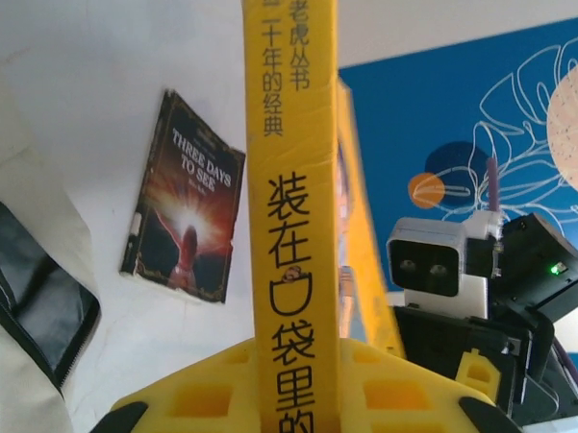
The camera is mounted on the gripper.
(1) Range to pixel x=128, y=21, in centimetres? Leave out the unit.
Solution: 36.6
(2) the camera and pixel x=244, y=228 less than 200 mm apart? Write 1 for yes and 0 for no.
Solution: 0
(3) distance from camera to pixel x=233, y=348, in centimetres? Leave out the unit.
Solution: 8.5
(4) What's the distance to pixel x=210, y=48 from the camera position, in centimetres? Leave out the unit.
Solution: 51.0
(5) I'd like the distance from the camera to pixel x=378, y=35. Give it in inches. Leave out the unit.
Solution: 24.3
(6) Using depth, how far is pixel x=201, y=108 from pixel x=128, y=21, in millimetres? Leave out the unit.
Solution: 130
